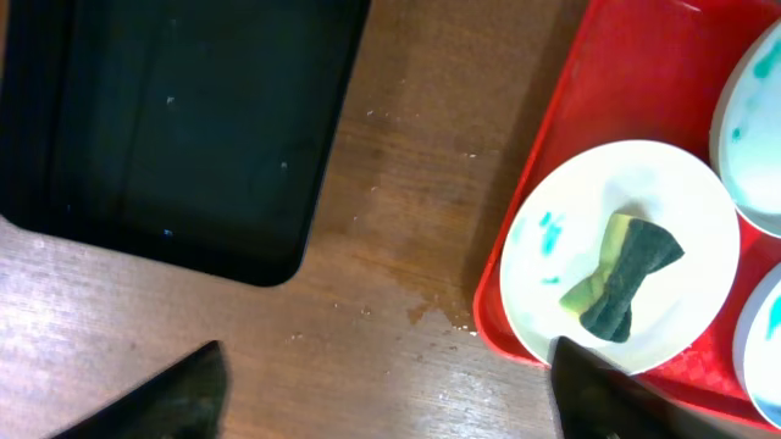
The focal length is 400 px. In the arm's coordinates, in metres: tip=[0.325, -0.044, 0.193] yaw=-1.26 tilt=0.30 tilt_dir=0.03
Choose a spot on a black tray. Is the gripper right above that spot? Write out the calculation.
Black tray: pixel (172, 99)
Where the gripper would land: (367, 218)
Error right in the picture ≈ -0.132 m
Error up in the picture ≈ 0.082 m
Picture right, in the arm's axes = (cos(yaw), sin(yaw)) = (cos(-1.26), sin(-1.26)) = (0.306, -0.952)
Picture up, in the arm's axes = (-sin(yaw), cos(yaw)) = (0.952, 0.306)
Move = error right × picture right + error up × picture up = -0.132 × (0.306, -0.952) + 0.082 × (0.952, 0.306) = (0.038, 0.151) m
Target = tip + move = (0.325, -0.044) + (0.038, 0.151) = (0.363, 0.107) m
Distance to move = √(0.038² + 0.151²) = 0.156 m
Lined up (within 0.02 m)? 0.156 ≥ 0.02, so no
